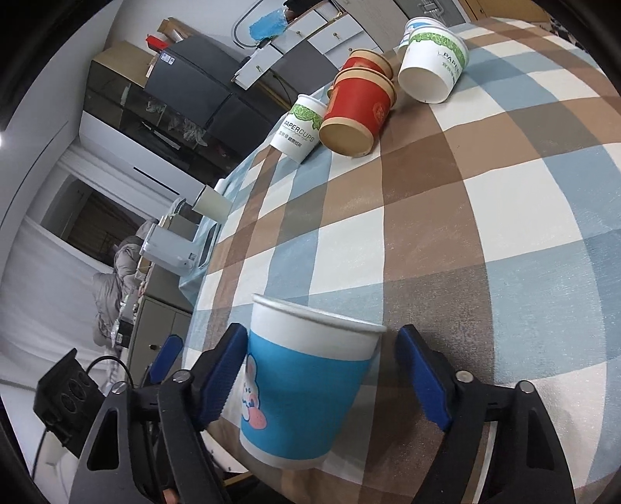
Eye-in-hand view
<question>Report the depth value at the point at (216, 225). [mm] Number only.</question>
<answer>796</answer>
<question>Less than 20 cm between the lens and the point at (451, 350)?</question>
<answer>Yes.</answer>
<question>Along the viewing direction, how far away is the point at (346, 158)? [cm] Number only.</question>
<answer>24</answer>
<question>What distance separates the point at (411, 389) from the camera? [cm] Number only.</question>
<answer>11</answer>
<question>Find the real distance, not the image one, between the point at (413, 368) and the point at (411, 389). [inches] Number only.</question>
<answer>1</answer>
